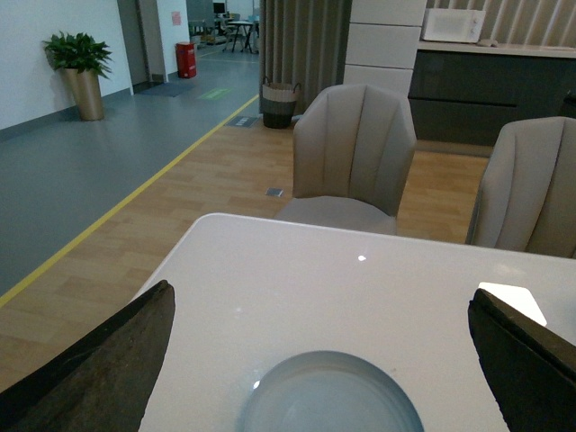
Pixel column 323, row 103 or pixel column 421, row 375, which one's closer?
Answer:
Pretty sure it's pixel column 421, row 375.
How far does pixel column 529, row 239 lie from the point of view of this shot? Roughly is fine.
Answer:
Around 100 centimeters.
Can you measure pixel column 85, row 404 to pixel column 421, row 375? Roughly is fine.
Answer:
Around 49 centimeters, point to point.
Would you say pixel column 359, row 352 sits under 29 centimeters away from the camera?
Answer:
No.
